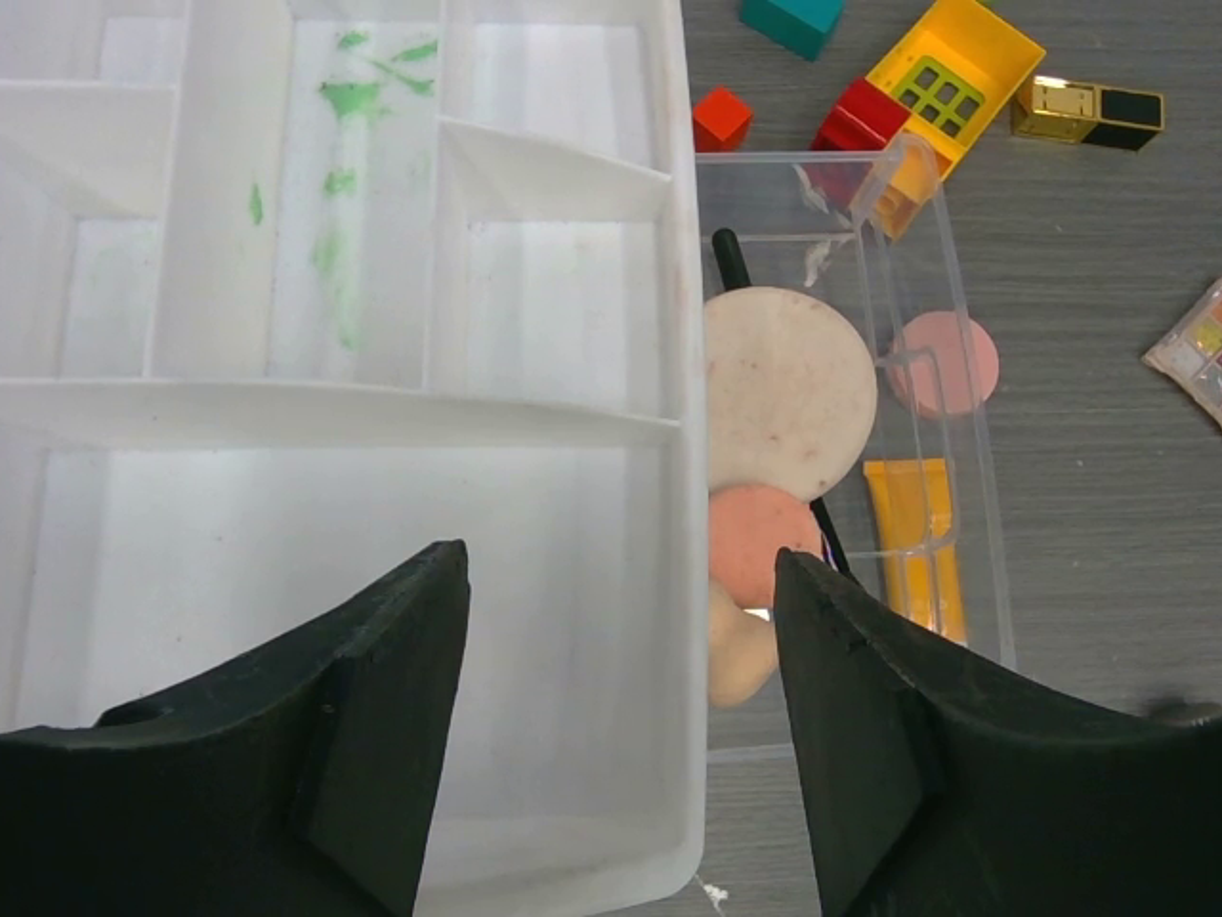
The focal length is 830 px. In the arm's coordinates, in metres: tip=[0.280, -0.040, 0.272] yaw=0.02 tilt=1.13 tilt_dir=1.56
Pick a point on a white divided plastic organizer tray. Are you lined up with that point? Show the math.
White divided plastic organizer tray: at (264, 266)
Spot straight below the gripper: (609, 591)
Gap right in the image ≈ -0.088 m
Gap up in the image ≈ 0.082 m
Image right, in the arm's axes = (cos(yaw), sin(yaw)) = (cos(0.02), sin(0.02)) = (1.000, 0.020)
Image up, in the arm's axes = (-sin(yaw), cos(yaw)) = (-0.020, 1.000)
Move = gap right × image right + gap up × image up = -0.088 × (1.000, 0.020) + 0.082 × (-0.020, 1.000) = (-0.090, 0.080) m
New position = tip + move = (0.280, -0.040) + (-0.090, 0.080) = (0.190, 0.040) m
Distance to move = √((-0.090)² + 0.080²) = 0.120 m
Lined up (within 0.02 m)? 0.120 ≥ 0.02, so no
